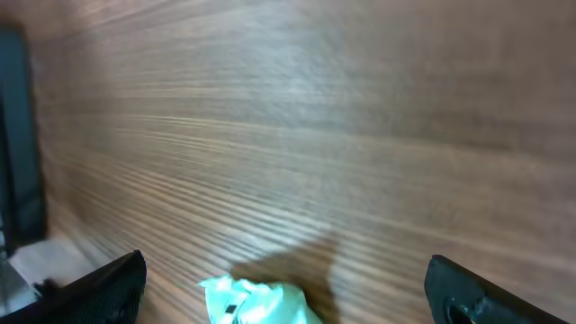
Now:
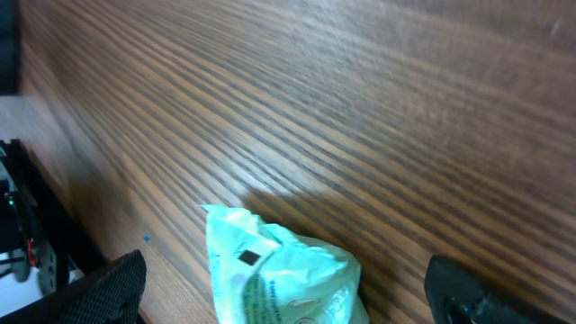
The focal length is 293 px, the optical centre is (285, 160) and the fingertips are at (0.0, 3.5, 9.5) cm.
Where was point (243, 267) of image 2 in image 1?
[227, 316]
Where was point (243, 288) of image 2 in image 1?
out of view
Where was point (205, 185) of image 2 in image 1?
[200, 269]
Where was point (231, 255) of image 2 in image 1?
[222, 312]
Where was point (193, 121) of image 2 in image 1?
[182, 224]
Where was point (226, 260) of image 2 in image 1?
[219, 317]
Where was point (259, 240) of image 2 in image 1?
[238, 296]
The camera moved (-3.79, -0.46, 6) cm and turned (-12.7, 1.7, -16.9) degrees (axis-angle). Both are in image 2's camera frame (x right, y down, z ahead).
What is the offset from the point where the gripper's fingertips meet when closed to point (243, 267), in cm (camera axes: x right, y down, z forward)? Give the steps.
Match in image 1: (227, 316)
Lens distortion: small
With the camera's turn undone = (227, 316) rotated by (12.7, -1.7, 16.9) degrees = (192, 220)
Parallax in x = 192 - 243 = -51 px
Pixels from centre = 192 - 285 = -93 px
Depth = (focal length · move right - pixels from centre · move ahead) / parallax = (293 · (-3.79) - (-93) · 6) / (-51) = (-1110.47 - (-558)) / (-51) = -552.47 / (-51) = 10.8 cm
Right of the camera = (x - centre x) · depth / focal length = (243 - 285) · 10.8 / 293 = -1.5 cm
Down from the camera = (y - centre y) · depth / focal length = (267 - 160) · 10.8 / 293 = 3.9 cm
From the fingertips = (right, down, depth) - fingertips = (-1.5, 3.9, 10.8) - (0.0, 3.5, 9.5) = (-1.5, 0.4, 1.3) cm
Would closing now pinch that exact spot? maybe
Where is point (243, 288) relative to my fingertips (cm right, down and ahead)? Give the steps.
Match in image 1: out of view, so can't triangulate
Depth by eye ≈ 10.8 cm
Right of the camera = (x - centre x) · depth / focal length = (243 - 285) · 10.8 / 293 = -1.5 cm
Down from the camera = (y - centre y) · depth / focal length = (288 - 160) · 10.8 / 293 = 4.7 cm
From the fingertips = (right, down, depth) - fingertips = (-1.5, 4.7, 10.8) - (0.0, 3.5, 9.5) = (-1.5, 1.2, 1.3) cm
Would closing now pinch that exact spot? maybe
